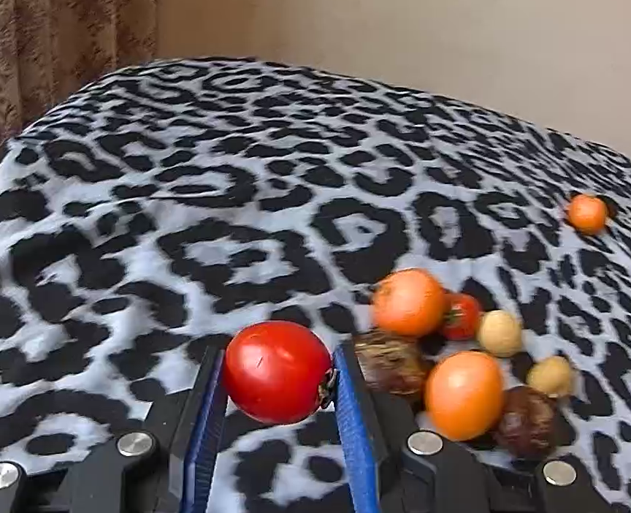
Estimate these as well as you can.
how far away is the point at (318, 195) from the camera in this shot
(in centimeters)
roughly 32.1cm
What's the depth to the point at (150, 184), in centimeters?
roughly 28.6cm
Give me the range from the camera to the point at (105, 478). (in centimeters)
roughly 6.1cm
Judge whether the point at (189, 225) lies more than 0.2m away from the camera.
yes
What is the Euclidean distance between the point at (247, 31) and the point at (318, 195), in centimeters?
roughly 98.0cm
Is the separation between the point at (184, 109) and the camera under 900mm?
yes
